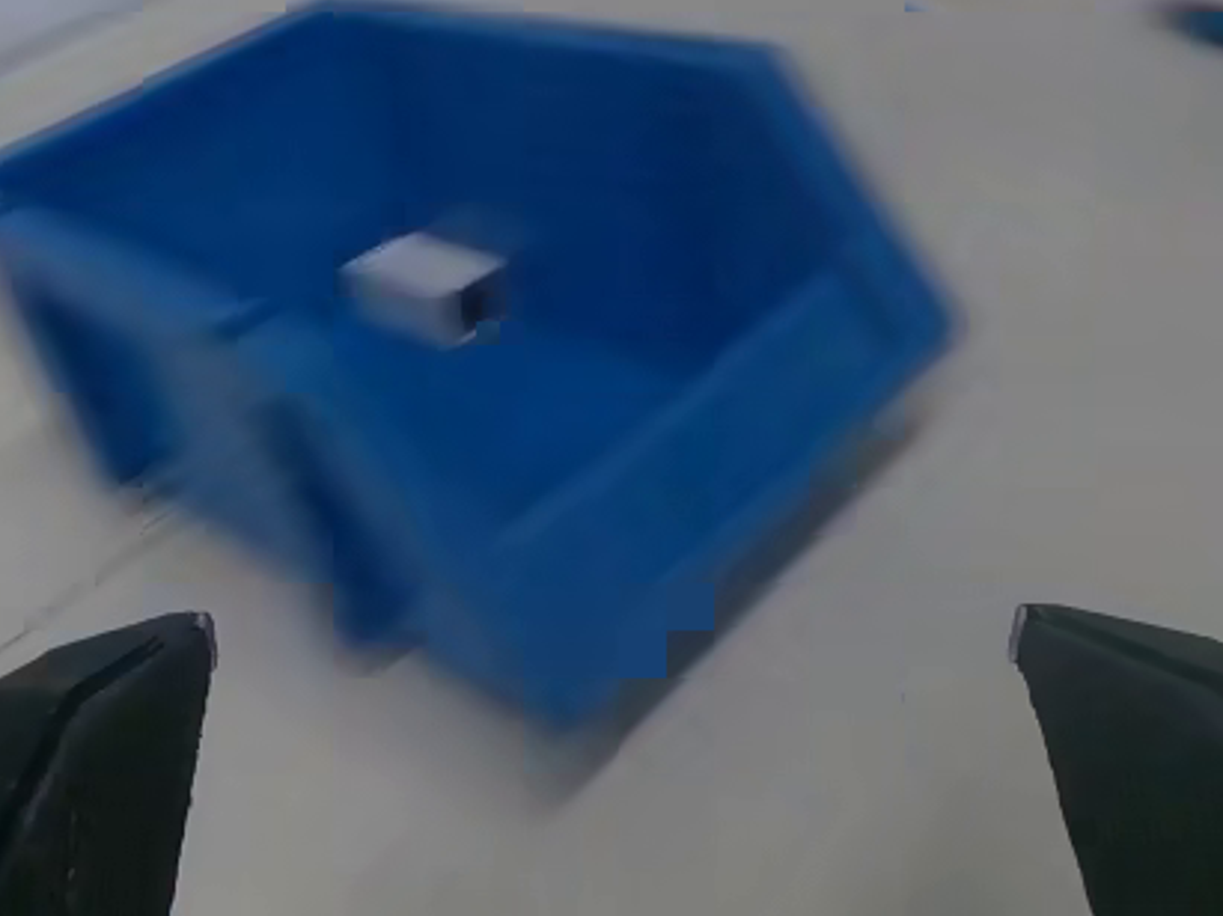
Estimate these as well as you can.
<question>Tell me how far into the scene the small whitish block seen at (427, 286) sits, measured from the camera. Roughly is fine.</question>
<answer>30 centimetres</answer>
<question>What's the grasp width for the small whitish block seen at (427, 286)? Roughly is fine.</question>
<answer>3 centimetres</answer>
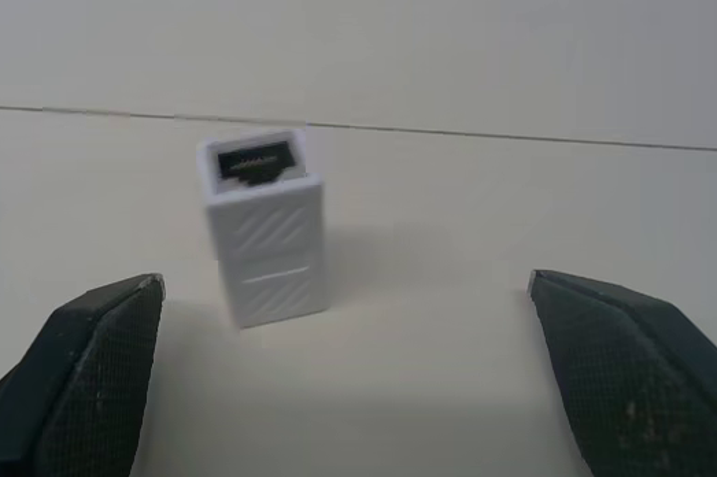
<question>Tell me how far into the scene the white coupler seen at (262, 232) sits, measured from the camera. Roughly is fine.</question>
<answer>10 centimetres</answer>
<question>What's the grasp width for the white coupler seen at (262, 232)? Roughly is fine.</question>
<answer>2 centimetres</answer>
